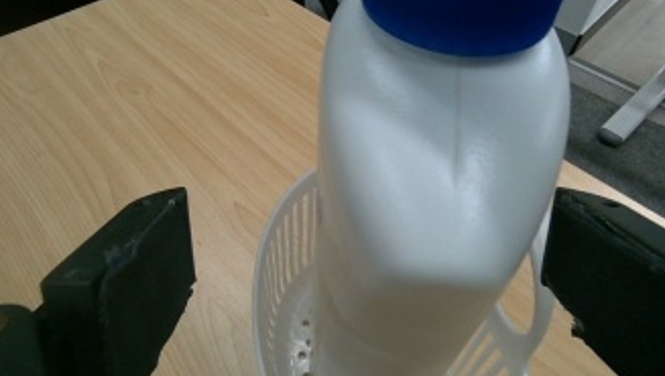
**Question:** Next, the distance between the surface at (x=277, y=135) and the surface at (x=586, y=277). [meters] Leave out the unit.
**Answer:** 0.292

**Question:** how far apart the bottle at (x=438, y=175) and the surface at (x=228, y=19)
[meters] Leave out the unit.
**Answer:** 0.439

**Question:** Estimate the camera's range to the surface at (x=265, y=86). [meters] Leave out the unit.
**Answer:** 0.391

